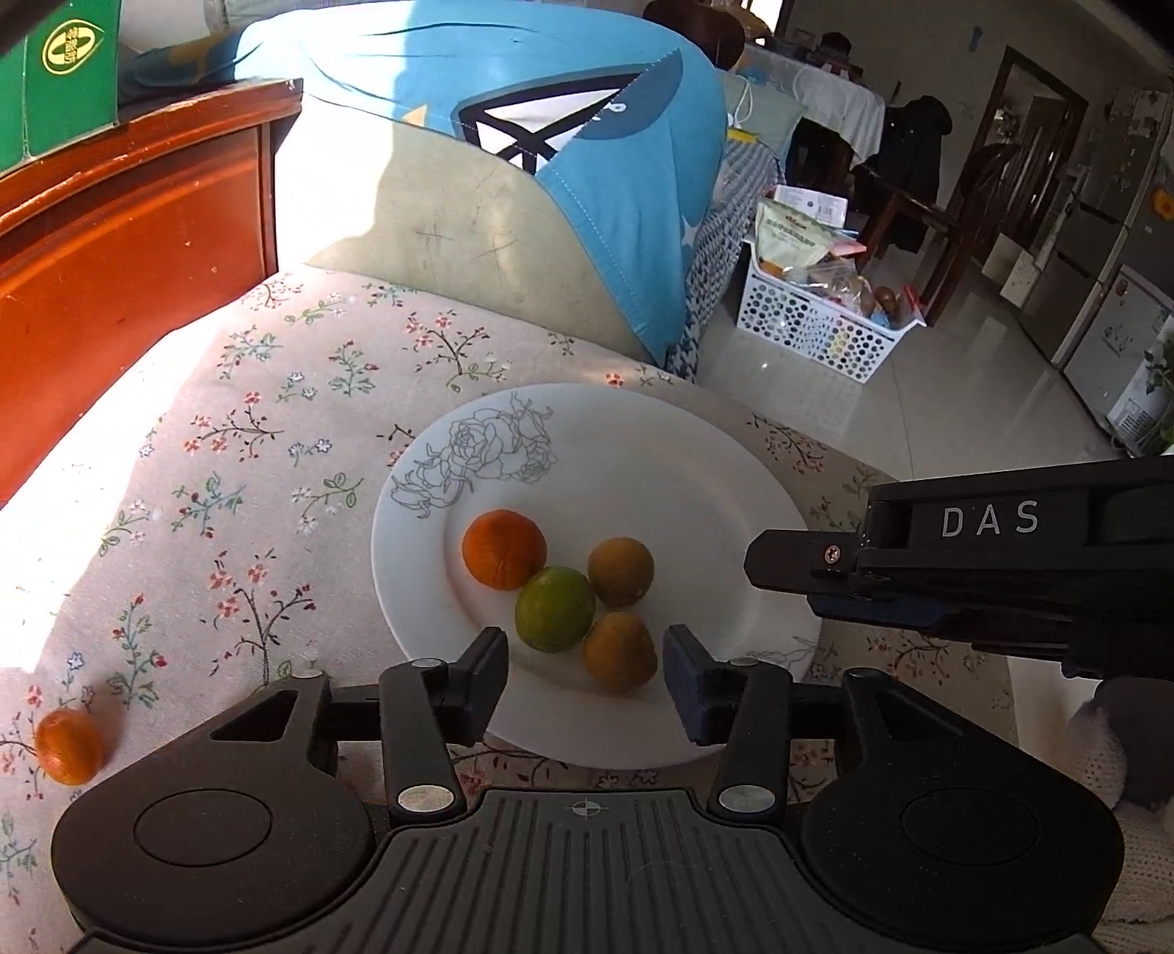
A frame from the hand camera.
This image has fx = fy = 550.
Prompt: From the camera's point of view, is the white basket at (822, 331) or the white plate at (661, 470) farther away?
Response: The white basket

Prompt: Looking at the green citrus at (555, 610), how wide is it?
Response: 0.029 m

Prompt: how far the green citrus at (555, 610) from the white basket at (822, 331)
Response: 1.139 m

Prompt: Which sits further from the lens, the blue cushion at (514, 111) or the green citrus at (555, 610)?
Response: The blue cushion

